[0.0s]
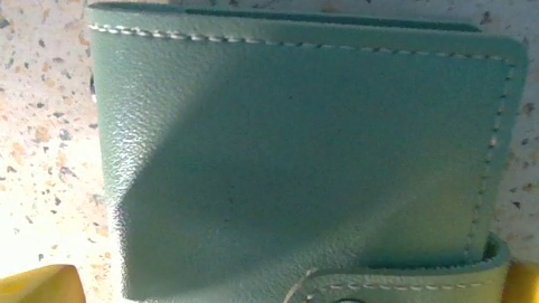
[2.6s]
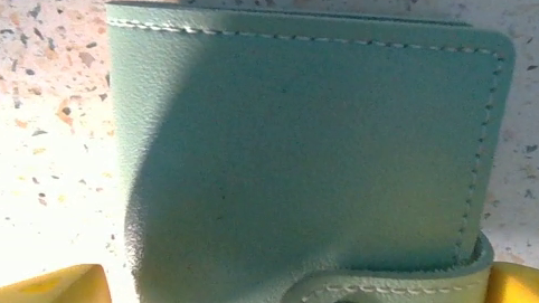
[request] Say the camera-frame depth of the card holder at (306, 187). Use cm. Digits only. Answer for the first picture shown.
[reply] 7.8
